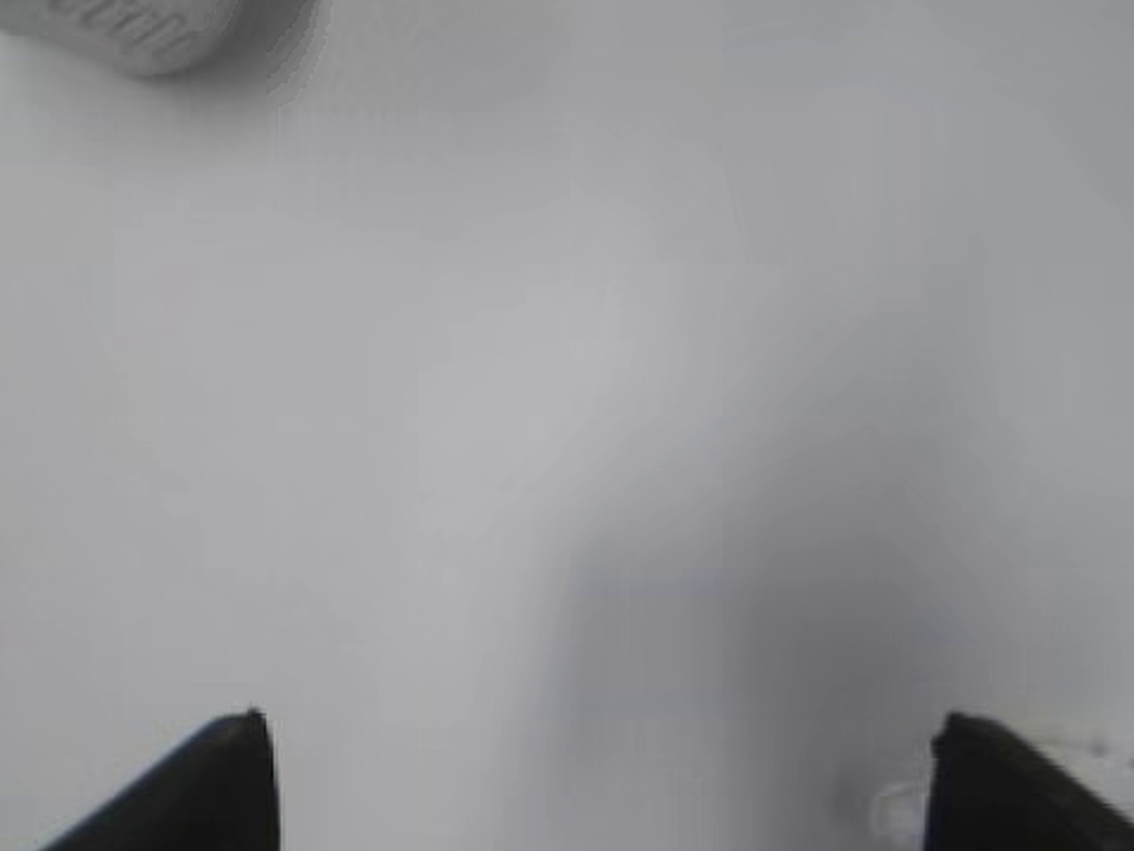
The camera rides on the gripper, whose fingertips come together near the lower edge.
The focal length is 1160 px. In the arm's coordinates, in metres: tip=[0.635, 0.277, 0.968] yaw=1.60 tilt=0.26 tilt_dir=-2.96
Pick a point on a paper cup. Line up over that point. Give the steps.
Paper cup: pixel (150, 17)
Where the gripper would land: (617, 543)
Error right in the picture ≈ -0.108 m
Error up in the picture ≈ 0.125 m
Picture right, in the arm's axes = (cos(yaw), sin(yaw)) = (cos(1.60), sin(1.60)) = (-0.029, 1.000)
Picture up, in the arm's axes = (-sin(yaw), cos(yaw)) = (-1.000, -0.029)
Move = error right × picture right + error up × picture up = -0.108 × (-0.029, 1.000) + 0.125 × (-1.000, -0.029) = (-0.122, -0.112) m
New position = tip + move = (0.635, 0.277) + (-0.122, -0.112) = (0.513, 0.165) m
Length of the move = √((-0.122)² + (-0.112)²) = 0.166 m
Lined up before the move (within 0.02 m)? 0.166 ≥ 0.02, so no
